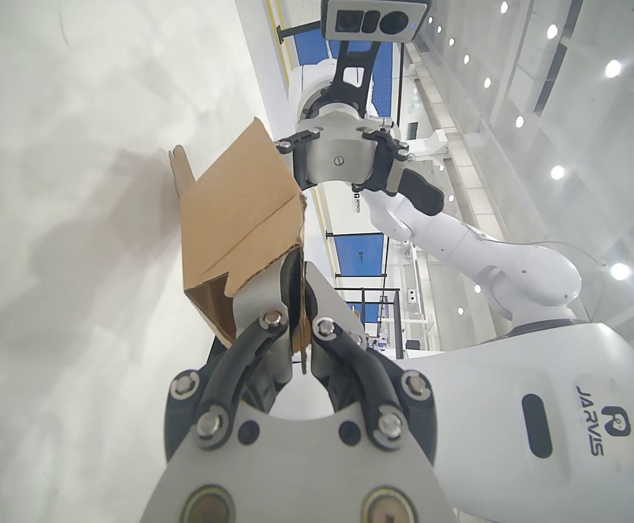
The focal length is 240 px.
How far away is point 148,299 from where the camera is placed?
219 millimetres

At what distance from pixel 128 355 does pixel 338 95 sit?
12.16 inches

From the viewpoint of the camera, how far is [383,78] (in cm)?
232.3

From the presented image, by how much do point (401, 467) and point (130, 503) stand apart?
27.6 centimetres

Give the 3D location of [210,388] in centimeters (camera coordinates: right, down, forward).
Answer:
(-2.6, 3.5, 6.7)

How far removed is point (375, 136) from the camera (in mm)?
179

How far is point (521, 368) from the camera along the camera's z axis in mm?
294

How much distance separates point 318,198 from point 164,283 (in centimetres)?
358.0

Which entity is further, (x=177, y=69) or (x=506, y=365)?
(x=506, y=365)

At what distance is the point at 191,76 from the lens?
26.7 centimetres

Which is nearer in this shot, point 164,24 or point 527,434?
point 164,24

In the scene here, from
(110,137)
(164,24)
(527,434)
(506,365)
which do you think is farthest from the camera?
(506,365)

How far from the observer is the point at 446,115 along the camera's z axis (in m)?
5.330

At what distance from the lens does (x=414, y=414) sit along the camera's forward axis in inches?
2.47

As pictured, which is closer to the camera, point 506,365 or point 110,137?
point 110,137

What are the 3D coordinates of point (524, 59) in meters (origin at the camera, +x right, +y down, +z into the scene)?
(3.693, -3.434, 3.475)

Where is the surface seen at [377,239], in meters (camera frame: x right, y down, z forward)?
(1.295, -0.450, 4.113)

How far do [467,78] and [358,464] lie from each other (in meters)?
7.356

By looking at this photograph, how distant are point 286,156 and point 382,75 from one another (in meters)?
2.925

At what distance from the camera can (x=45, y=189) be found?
0.138 m

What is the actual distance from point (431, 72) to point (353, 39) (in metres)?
7.538

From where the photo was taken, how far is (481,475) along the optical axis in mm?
271

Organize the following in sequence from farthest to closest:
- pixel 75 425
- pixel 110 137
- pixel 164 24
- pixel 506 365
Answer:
pixel 506 365 → pixel 164 24 → pixel 110 137 → pixel 75 425
